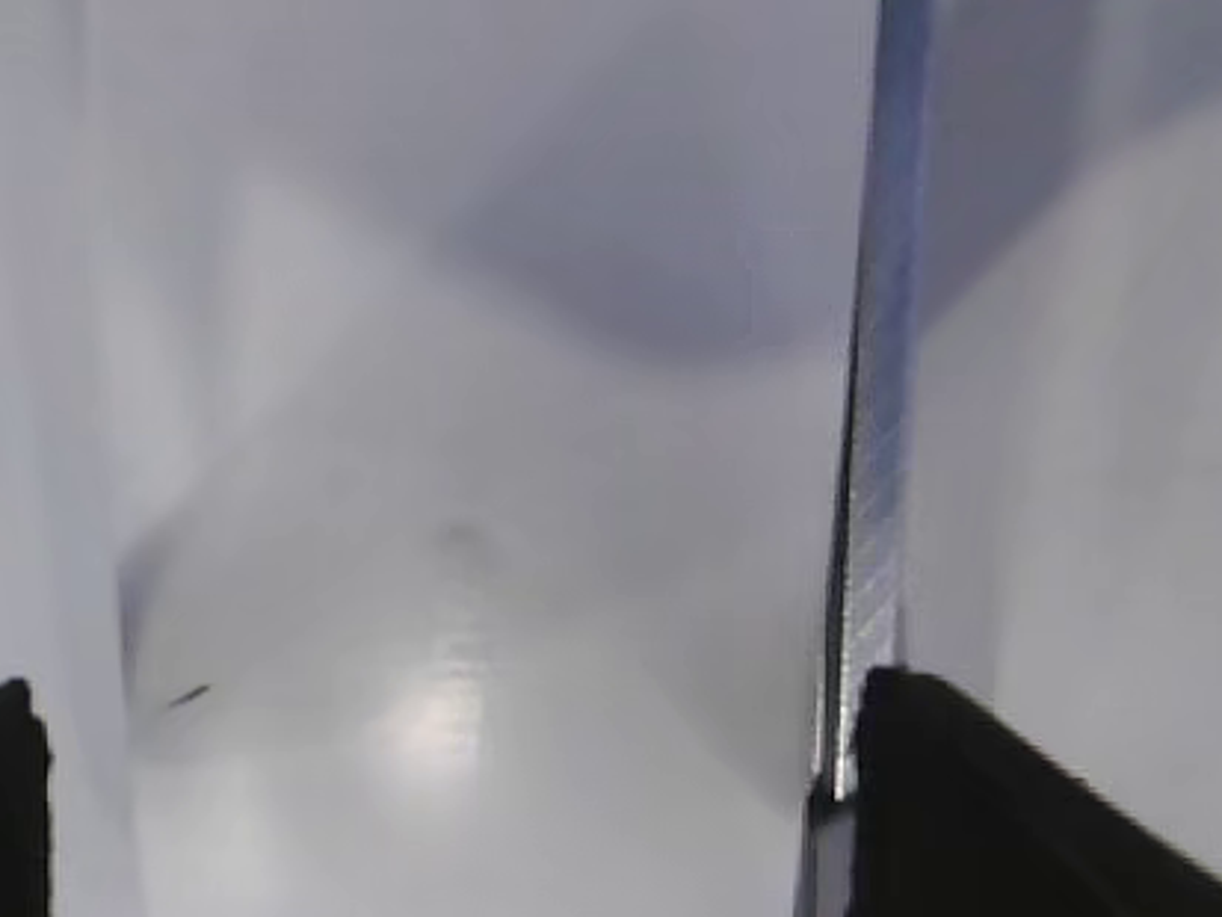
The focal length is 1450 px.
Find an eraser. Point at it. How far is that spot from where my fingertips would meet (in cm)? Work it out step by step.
Where the fingertips would meet: pixel (442, 768), depth ≈ 12.1 cm
Eraser: pixel (480, 489), depth ≈ 12.2 cm
Forward = object depth − fingertip depth = 12.2 − 12.1 = 0.1 cm
Right of the fingertips ≈ 0.3 cm
Down from the fingertips ≈ -2.3 cm
Total distance = √(forward² + right² + down²) = √(0.1² + 0.3² + (-2.3)²) = 2.3 cm
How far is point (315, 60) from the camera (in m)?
0.116
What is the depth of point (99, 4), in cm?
11.8
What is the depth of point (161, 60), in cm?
11.7
